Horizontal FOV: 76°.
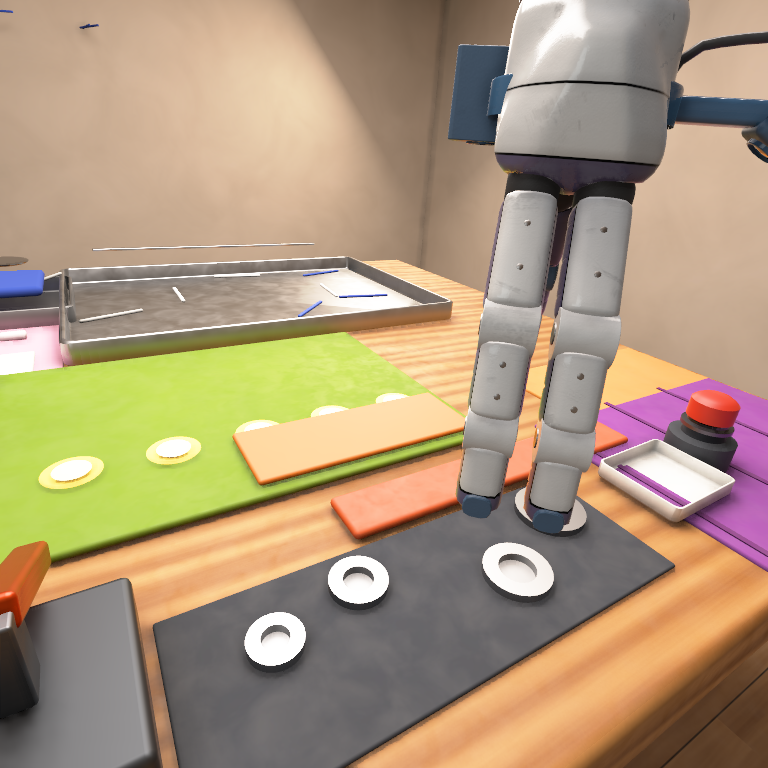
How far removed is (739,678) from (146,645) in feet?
4.836

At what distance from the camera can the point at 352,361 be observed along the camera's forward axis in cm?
108.7

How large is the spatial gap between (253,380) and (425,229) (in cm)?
294.5

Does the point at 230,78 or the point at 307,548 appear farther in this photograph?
the point at 230,78

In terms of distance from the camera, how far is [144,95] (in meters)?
2.483

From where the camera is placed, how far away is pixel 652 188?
2160mm

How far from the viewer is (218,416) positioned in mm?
830

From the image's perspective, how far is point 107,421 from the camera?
79.2 cm

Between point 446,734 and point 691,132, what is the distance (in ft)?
7.815

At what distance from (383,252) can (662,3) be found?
3.511 meters

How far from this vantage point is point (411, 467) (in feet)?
2.476

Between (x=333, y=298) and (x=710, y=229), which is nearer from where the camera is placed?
(x=333, y=298)

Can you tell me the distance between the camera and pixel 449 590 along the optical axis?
53.6cm

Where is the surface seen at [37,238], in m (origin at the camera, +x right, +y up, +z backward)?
(-1.767, 0.742, -2.492)

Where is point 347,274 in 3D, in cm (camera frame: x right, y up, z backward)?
(-14.1, 42.4, -189.0)

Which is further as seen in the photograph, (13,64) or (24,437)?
(13,64)

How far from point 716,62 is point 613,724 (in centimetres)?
236.7

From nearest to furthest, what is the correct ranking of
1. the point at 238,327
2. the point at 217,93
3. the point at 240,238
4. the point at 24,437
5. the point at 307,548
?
the point at 307,548
the point at 24,437
the point at 238,327
the point at 217,93
the point at 240,238

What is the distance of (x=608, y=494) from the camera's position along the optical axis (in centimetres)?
72.4

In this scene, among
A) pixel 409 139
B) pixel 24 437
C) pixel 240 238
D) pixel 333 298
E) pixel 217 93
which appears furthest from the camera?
pixel 409 139

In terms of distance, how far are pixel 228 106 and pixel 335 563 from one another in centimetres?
286.1

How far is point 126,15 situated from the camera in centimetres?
232.8

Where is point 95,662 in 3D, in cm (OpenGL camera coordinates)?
(-22.5, -21.8, -38.2)
